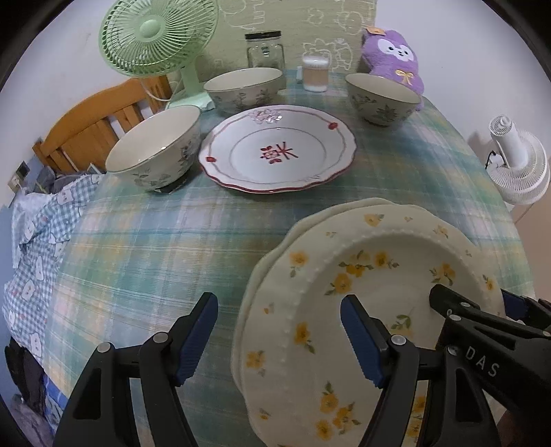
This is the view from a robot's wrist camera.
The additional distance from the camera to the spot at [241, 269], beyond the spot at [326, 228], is 3.5 centimeters.
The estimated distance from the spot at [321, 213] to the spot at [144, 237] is 18.7 centimeters.
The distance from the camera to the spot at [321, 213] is 15.4 centimeters.
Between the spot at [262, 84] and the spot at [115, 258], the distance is 29.0 centimeters.
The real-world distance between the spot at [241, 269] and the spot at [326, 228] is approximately 8.0 centimeters.
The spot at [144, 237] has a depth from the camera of 20.1 centimeters.
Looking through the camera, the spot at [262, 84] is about 23.1 centimeters away.
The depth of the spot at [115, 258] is 19.0 centimeters.
